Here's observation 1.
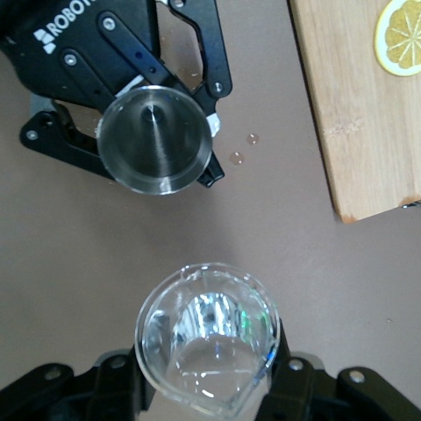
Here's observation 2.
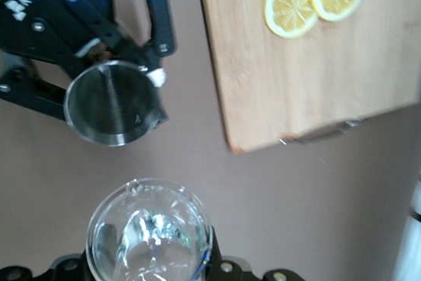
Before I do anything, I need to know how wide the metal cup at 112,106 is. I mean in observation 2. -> 5.2 centimeters
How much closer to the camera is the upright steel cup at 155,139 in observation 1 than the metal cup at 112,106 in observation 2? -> 2.8 centimeters
